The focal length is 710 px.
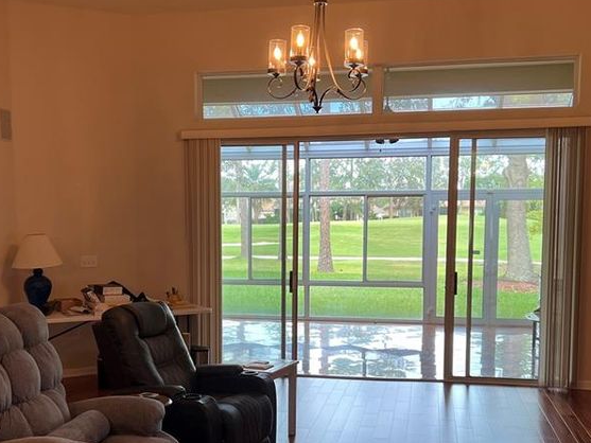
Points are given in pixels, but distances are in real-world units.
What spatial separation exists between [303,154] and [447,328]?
2.45 m

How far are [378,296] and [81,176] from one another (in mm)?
5379

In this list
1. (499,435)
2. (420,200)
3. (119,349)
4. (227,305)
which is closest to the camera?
(119,349)

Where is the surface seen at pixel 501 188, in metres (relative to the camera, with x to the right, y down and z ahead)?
(1.90, -0.30, 6.70)

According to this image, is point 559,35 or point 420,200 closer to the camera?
point 559,35

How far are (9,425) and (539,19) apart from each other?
558 centimetres

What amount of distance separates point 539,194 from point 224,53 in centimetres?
325

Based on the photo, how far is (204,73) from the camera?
23.2 ft

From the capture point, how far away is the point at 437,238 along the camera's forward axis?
9.43 m

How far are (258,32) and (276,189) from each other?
150 centimetres

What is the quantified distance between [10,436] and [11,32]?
458 cm

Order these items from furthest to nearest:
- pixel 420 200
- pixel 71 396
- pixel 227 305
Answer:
pixel 420 200 → pixel 227 305 → pixel 71 396

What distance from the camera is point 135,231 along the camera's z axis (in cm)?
712

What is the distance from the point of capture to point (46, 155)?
261 inches

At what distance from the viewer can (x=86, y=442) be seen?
126 inches

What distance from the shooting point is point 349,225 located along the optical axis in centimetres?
1054

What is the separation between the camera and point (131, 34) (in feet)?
23.3

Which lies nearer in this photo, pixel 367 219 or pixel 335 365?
pixel 335 365

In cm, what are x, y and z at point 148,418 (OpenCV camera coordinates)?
(-76, 102, 355)

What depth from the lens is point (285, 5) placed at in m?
6.84

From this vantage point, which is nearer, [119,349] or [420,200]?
[119,349]

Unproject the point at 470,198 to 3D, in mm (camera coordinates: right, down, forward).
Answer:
(1624, -202, 6733)

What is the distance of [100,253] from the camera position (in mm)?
6906
